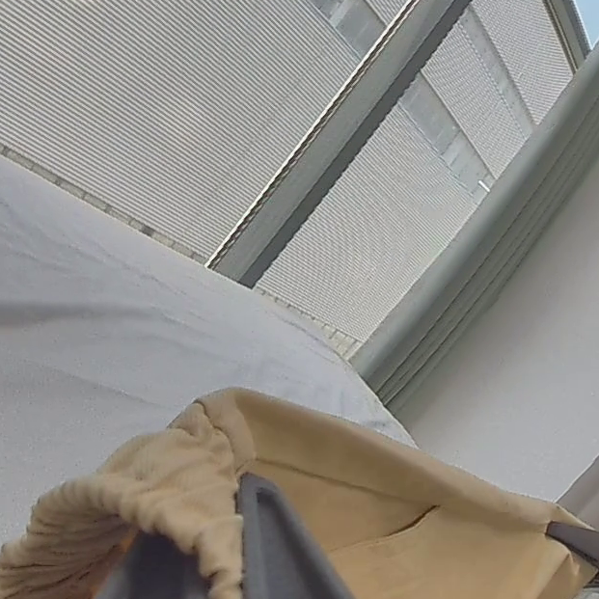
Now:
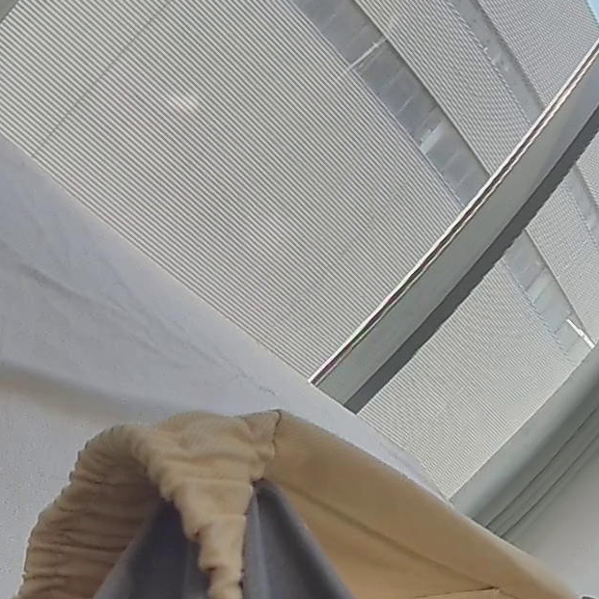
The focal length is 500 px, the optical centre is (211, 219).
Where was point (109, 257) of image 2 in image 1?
out of view
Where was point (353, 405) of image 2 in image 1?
[252, 277]
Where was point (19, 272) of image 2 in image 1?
out of view
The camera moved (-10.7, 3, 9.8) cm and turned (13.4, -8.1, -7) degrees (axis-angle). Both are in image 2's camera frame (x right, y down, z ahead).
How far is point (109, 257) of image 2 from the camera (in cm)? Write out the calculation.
Same point in image 1: out of view, so can't triangulate
Depth ≈ 85.0 cm
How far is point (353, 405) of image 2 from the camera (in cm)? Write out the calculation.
Same point in image 1: (252, 277)
Lens distortion: too large to triangulate
Depth ≈ 134.4 cm
